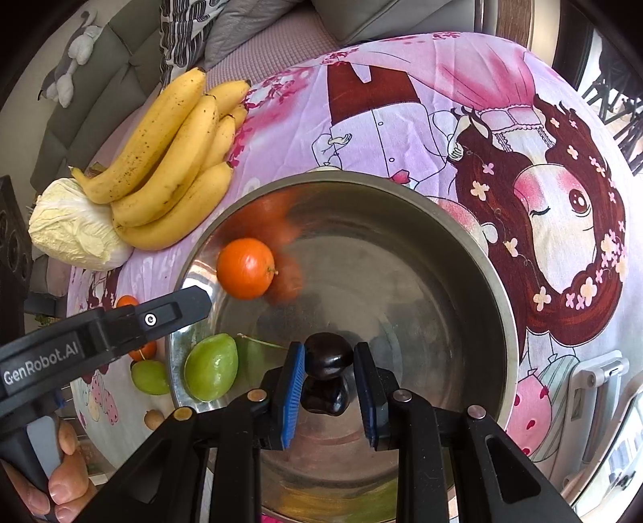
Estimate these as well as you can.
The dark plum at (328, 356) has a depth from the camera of 12.3 cm.
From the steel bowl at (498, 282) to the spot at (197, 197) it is 24.1 cm.
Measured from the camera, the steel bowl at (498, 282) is 9.4 cm away.
